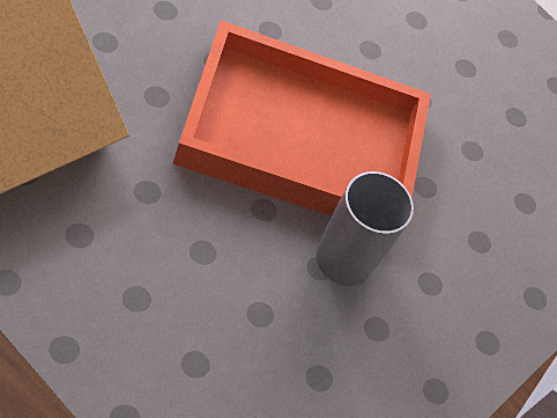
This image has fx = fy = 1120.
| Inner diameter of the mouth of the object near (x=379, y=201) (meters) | 0.033 |
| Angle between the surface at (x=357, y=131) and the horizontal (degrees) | 0 |
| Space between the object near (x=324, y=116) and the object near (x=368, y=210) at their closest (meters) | 0.007 |
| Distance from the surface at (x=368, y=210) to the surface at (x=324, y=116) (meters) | 0.077 |
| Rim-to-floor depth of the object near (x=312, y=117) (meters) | 0.014 |
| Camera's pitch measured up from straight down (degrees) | 34 |
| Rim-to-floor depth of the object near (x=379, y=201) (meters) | 0.056 |
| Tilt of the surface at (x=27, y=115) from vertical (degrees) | 59 |
